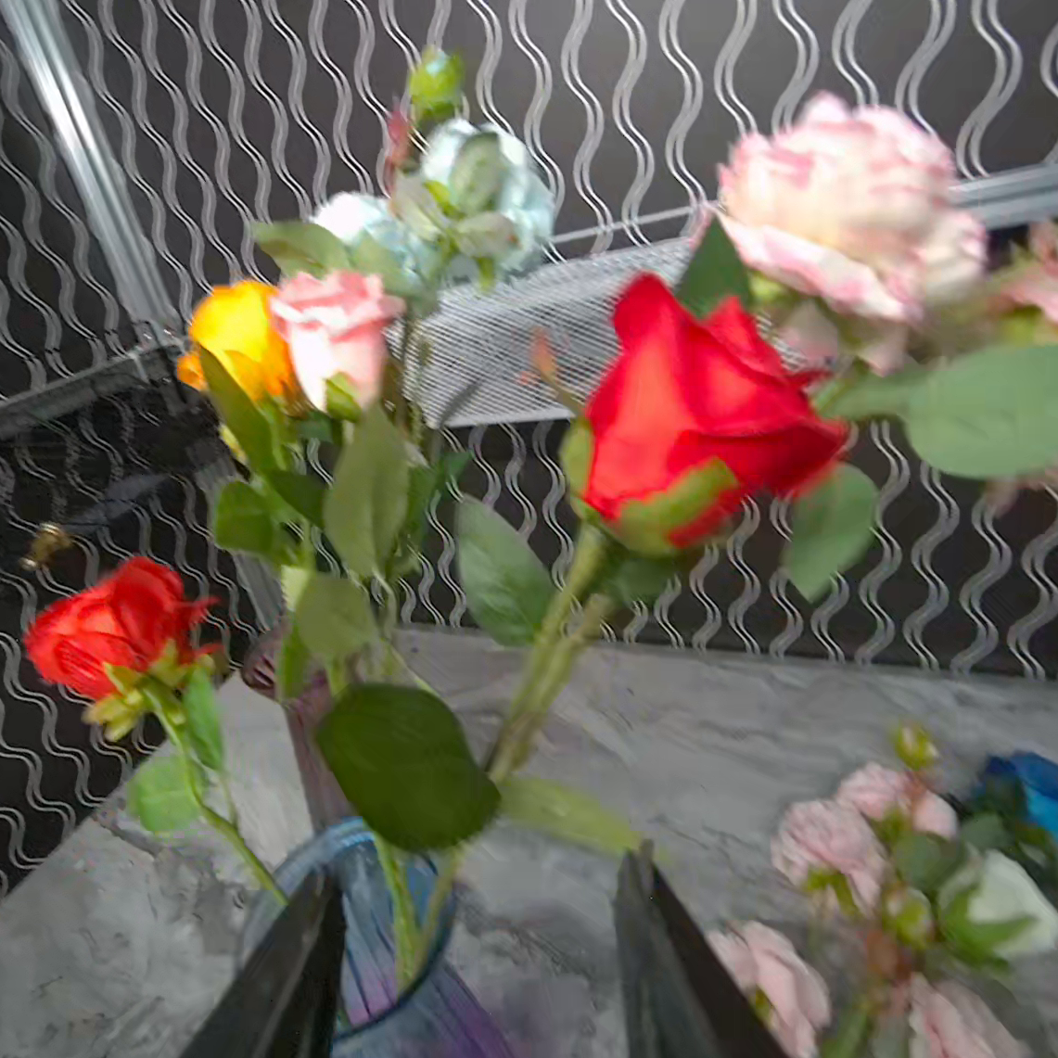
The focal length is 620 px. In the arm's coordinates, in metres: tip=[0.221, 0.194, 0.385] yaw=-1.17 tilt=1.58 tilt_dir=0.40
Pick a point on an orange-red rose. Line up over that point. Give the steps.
Orange-red rose: at (131, 616)
Where the gripper would land: below the picture
Gap right in the picture ≈ -0.182 m
Gap up in the picture ≈ 0.187 m
Picture right, in the arm's axes = (cos(yaw), sin(yaw)) = (cos(-1.17), sin(-1.17)) = (0.390, -0.921)
Picture up, in the arm's axes = (-sin(yaw), cos(yaw)) = (0.921, 0.390)
Move = gap right · picture right + gap up · picture up = -0.182 · (0.390, -0.921) + 0.187 · (0.921, 0.390) = (0.101, 0.241) m
Target = tip + move = (0.221, 0.194) + (0.101, 0.241) = (0.322, 0.435) m
Length of the move = √(0.101² + 0.241²) = 0.261 m
Lined up to begin with (within 0.02 m)? 0.261 ≥ 0.02, so no
